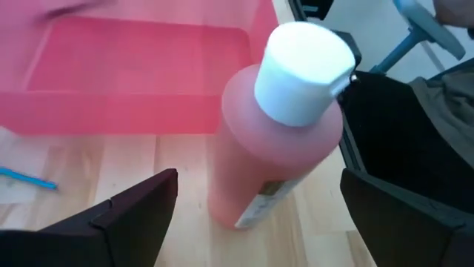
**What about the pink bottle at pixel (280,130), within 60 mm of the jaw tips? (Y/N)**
Y.

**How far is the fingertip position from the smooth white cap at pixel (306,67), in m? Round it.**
About 0.06 m.

